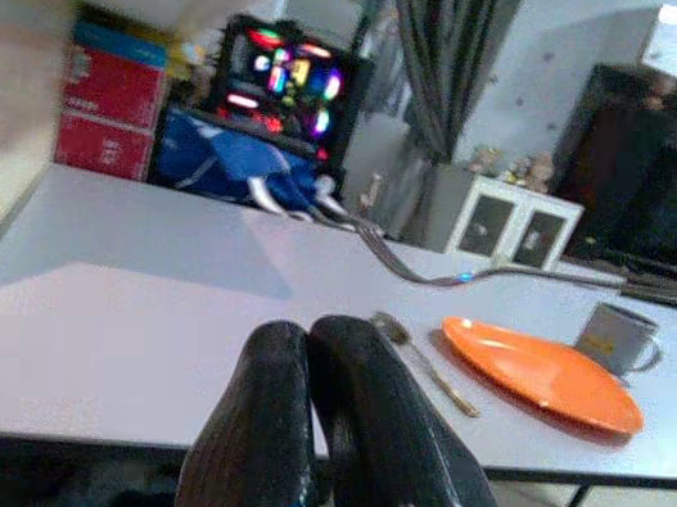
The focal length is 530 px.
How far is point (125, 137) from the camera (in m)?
0.897
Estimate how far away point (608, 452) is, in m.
0.470
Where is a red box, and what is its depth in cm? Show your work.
Location: (111, 148)
Opposite edges: (58, 135), (149, 156)
Size in pixels = sqrt((149 - 58)**2 + (156 - 135)**2) = 93 px
Physical size ~ 15.2 cm
Distance = focal length * physical size / size in pixels = 530 * 15.2 / 93 = 86.6 cm
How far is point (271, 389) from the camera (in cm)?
7.5
